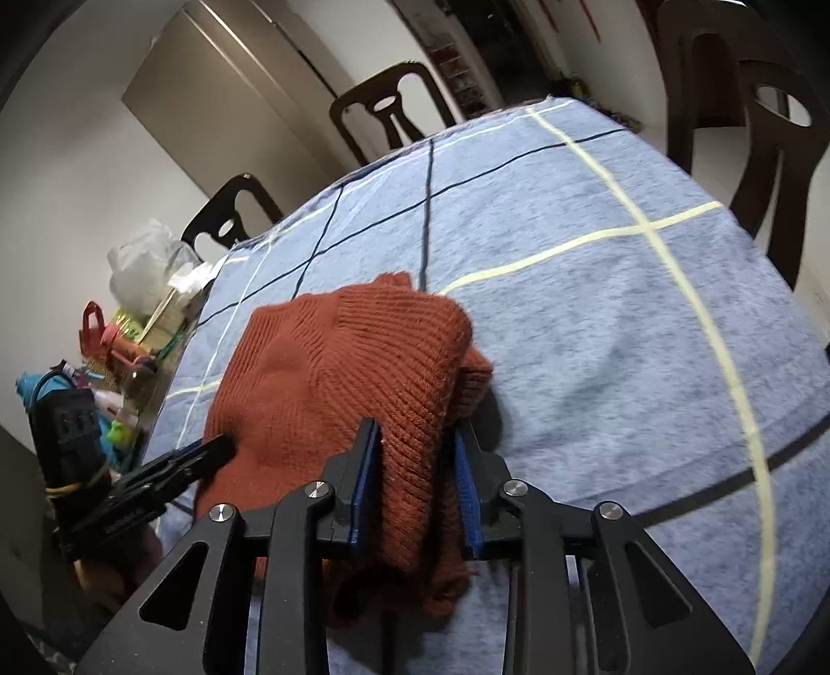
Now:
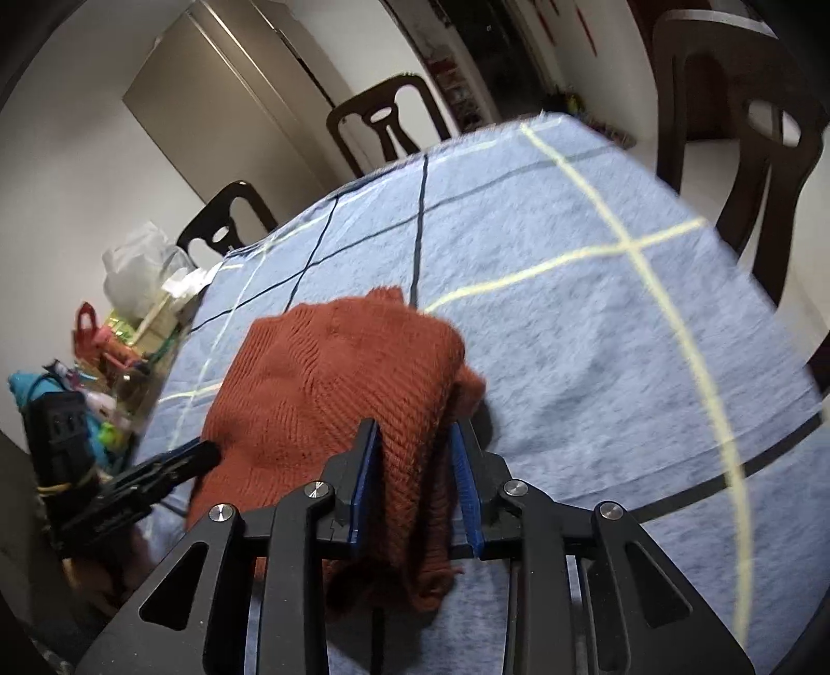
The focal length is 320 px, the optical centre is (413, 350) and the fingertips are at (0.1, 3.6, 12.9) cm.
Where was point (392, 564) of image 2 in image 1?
[401, 566]
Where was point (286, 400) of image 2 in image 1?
[291, 395]
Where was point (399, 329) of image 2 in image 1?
[405, 317]
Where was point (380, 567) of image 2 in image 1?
[393, 571]
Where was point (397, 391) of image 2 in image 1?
[402, 383]
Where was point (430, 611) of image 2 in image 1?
[444, 615]
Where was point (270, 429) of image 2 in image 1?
[274, 425]
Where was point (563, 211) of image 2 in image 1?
[575, 193]
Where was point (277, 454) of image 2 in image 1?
[282, 451]
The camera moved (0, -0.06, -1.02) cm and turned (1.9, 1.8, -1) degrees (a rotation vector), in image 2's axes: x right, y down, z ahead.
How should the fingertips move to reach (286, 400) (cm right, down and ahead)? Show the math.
Match in image 1: (291, 395)
Lens distortion: small
With the camera's turn undone = (291, 395) rotated by (-1.9, -1.8, 1) degrees = (278, 404)
Parallax in x = 278 - 286 = -8 px, too small to triangulate
Depth by eye ~ 17.1 cm
Right of the camera ~ -7.2 cm
Down from the camera ~ 2.9 cm
Offset = (right, down, depth) - fingertips = (-7.2, 2.9, 17.1) - (0.1, 3.6, 12.9) = (-7.3, -0.7, 4.2) cm
Between the fingers? no
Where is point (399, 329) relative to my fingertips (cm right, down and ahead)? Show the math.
Match in image 1: (405, 317)
Lens distortion: small
With the camera's turn undone = (405, 317) rotated by (-1.9, -1.8, 1) degrees = (395, 327)
Parallax in x = 395 - 399 = -4 px, too small to triangulate
Depth by eye ~ 16.0 cm
Right of the camera = (x - centre x) * depth / focal length = (399 - 413) * 16.0 / 320 = -0.7 cm
Down from the camera = (y - centre y) * depth / focal length = (329 - 350) * 16.0 / 320 = -1.1 cm
Offset = (right, down, depth) - fingertips = (-0.7, -1.1, 16.0) - (0.1, 3.6, 12.9) = (-0.8, -4.7, 3.1) cm
Between the fingers? no
